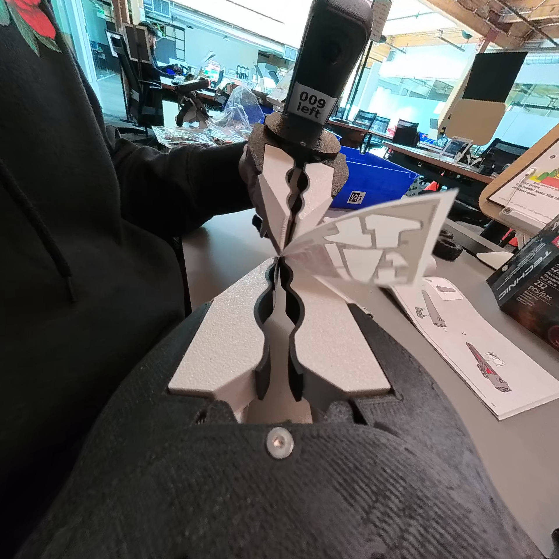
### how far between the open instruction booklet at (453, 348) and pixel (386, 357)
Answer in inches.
Around 10.0 inches.

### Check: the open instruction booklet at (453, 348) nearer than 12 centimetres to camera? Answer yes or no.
no

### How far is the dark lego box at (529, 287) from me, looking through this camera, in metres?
Roughly 0.322 metres from the viewpoint.

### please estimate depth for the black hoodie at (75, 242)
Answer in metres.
Around 0.169 metres.

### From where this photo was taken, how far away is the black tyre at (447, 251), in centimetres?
44.7 centimetres from the camera.

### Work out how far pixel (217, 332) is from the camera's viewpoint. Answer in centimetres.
The camera is 8.1 centimetres from pixel (217, 332).

